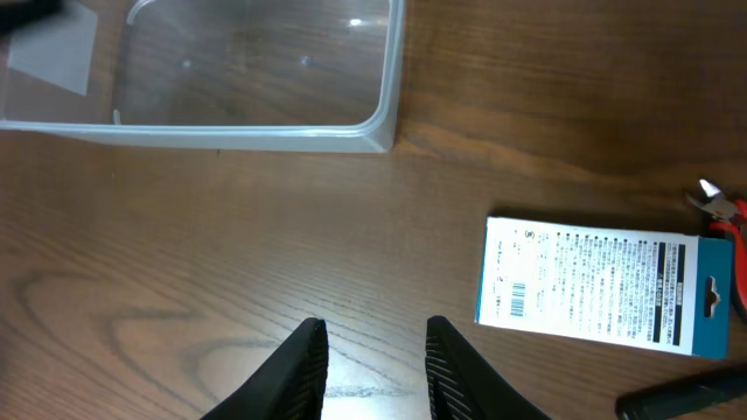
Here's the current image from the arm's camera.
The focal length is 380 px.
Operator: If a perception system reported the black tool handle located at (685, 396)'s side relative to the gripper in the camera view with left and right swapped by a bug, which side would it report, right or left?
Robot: left
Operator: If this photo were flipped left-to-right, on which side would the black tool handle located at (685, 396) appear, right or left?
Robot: left
